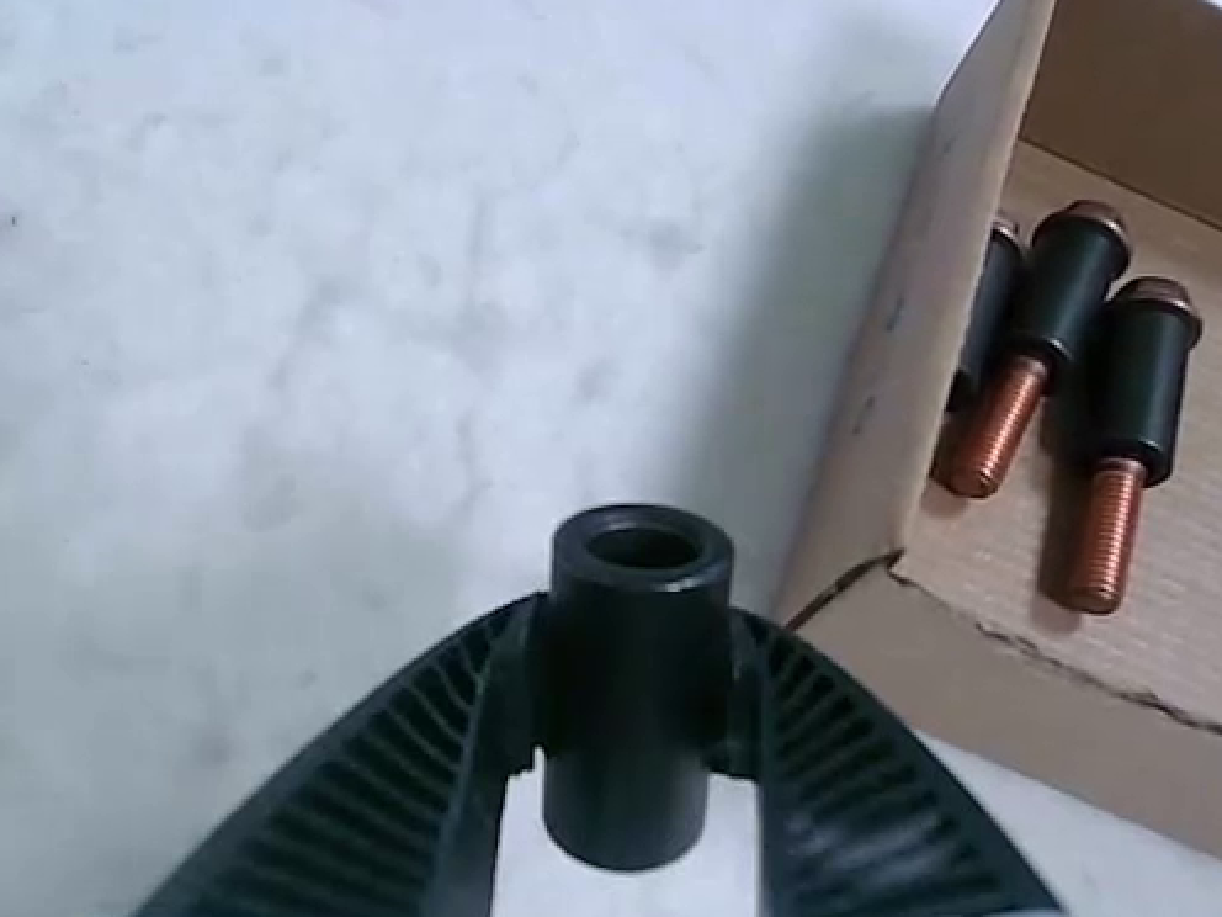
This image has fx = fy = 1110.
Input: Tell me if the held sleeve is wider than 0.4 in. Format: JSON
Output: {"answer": true}
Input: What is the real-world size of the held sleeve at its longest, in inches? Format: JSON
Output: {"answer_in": 1.6}
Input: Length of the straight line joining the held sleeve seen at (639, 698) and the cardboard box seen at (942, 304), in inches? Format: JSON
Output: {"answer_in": 3.5}
